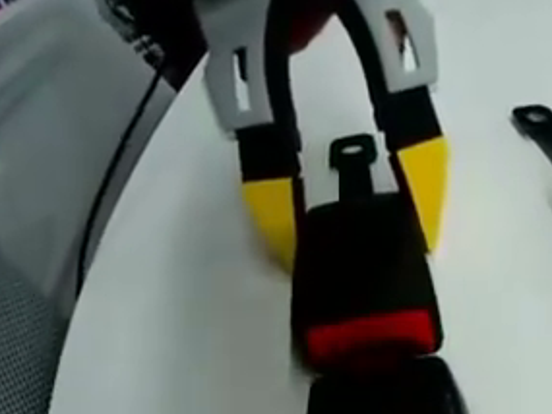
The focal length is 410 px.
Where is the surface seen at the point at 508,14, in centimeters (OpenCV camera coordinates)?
(24.4, -23.5, 37.8)

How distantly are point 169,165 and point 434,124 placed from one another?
21.0 cm

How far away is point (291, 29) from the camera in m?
0.18

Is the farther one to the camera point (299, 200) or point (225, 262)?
point (225, 262)

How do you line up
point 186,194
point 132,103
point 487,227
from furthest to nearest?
1. point 132,103
2. point 186,194
3. point 487,227

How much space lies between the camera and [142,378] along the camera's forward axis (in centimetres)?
17.0

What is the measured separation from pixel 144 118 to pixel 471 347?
364 mm

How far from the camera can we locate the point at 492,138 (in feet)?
0.70

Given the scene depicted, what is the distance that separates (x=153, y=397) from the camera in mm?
160

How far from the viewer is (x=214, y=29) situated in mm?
156

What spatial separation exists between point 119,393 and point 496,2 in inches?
21.53

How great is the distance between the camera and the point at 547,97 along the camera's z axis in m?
0.23

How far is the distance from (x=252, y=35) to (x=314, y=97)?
163mm

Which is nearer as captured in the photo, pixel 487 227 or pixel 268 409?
pixel 268 409

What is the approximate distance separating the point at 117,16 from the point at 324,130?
1.06 meters

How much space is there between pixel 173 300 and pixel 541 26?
0.42m

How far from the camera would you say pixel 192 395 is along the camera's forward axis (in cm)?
15.4

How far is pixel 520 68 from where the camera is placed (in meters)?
0.27

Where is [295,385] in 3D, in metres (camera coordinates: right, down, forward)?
(0.005, 0.066, 0.143)

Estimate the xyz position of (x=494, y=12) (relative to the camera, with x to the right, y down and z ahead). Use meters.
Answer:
(0.232, -0.239, 0.389)

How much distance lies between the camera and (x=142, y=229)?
0.836 feet

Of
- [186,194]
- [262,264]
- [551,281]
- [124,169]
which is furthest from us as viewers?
[124,169]
